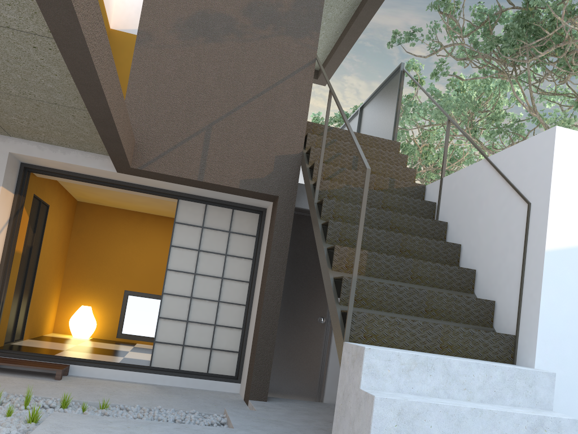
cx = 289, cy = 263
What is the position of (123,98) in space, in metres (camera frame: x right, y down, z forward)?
(-1.21, -1.20, 3.63)

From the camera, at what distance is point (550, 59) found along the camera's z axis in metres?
17.0

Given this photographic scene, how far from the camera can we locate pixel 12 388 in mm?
4032

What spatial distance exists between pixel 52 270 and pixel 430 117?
5523 mm

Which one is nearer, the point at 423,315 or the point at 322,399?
the point at 423,315

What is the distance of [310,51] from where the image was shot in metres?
5.09

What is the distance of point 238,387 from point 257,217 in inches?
74.1

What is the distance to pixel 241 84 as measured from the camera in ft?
16.1

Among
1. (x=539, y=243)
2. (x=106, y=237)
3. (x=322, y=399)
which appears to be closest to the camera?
(x=539, y=243)

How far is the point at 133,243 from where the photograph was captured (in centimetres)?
792

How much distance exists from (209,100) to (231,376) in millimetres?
2875

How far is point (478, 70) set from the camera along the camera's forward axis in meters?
6.62

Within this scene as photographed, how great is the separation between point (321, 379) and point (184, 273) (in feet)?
6.09

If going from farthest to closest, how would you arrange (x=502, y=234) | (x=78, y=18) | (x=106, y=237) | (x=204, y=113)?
1. (x=106, y=237)
2. (x=204, y=113)
3. (x=502, y=234)
4. (x=78, y=18)

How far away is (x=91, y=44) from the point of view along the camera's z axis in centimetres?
248

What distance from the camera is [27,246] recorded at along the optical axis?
18.9 feet

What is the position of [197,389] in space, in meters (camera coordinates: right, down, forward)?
(-0.97, 1.31, 5.25)

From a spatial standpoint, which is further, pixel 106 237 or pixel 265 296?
pixel 106 237

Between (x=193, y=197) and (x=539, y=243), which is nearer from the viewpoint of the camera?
(x=539, y=243)

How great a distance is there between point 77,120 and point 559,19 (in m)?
4.59

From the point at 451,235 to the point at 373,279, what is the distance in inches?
41.6

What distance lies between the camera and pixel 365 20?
6896 mm

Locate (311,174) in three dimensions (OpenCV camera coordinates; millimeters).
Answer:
(217, -851, 4724)
